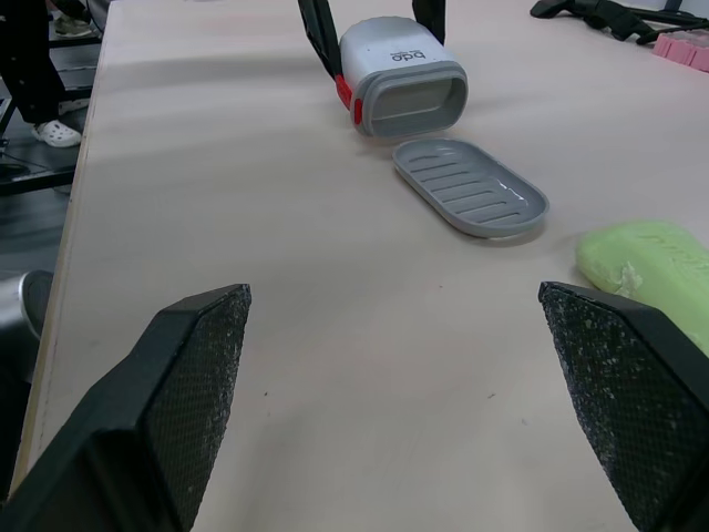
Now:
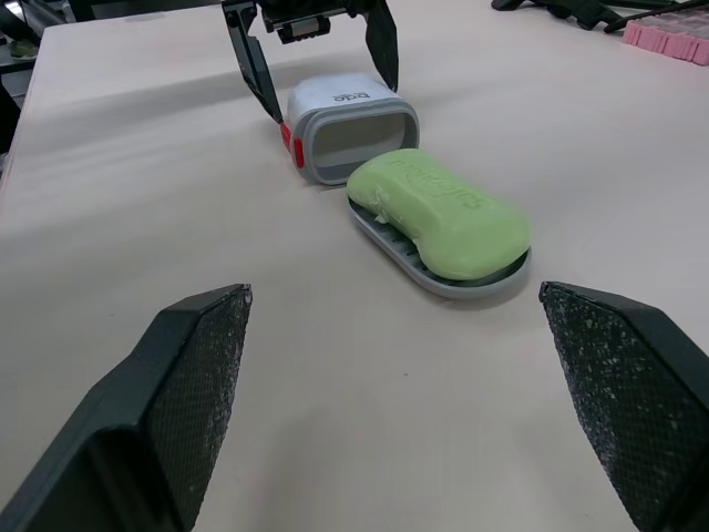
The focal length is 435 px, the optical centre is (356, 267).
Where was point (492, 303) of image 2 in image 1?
[516, 249]
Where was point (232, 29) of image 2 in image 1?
[301, 6]
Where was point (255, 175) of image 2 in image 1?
[310, 136]
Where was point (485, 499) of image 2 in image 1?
[505, 372]
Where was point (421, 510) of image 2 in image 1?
[453, 376]
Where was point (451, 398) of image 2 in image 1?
[479, 309]
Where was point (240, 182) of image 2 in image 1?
[297, 140]
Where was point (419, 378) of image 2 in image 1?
[452, 294]
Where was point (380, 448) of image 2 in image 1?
[420, 335]
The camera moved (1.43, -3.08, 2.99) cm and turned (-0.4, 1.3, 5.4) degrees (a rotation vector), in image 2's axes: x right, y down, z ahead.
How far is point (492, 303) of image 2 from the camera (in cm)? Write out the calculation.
In image 1: (516, 249)
Lens distortion: small
Without the rotation = (516, 249) rotated by (0.4, -1.3, -5.4) degrees = (502, 232)
Disparity in y = 232 - 303 = -71 px
Pixels from centre = 232 - 267 = -35 px
Depth = (focal length * move down - pixels from centre * move ahead) / disparity = (435 * (-3.08) - (-35) * 2.99) / (-71) = (-1339.8 - (-104.65)) / (-71) = -1235.15 / (-71) = 17.4 cm
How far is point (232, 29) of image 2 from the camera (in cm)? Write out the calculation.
In image 1: (301, 6)
Lens distortion: small
Without the rotation = (301, 6) rotated by (0.4, -1.3, -5.4) degrees = (266, 8)
Disparity in x = 266 - 232 = 34 px
Pixels from centre = 266 - 356 = -90 px
Depth = (focal length * move right - pixels from centre * move ahead) / disparity = (435 * 1.43 - (-90) * 2.99) / 34 = (622.05 - (-269.1)) / 34 = 891.15 / 34 = 26.2 cm
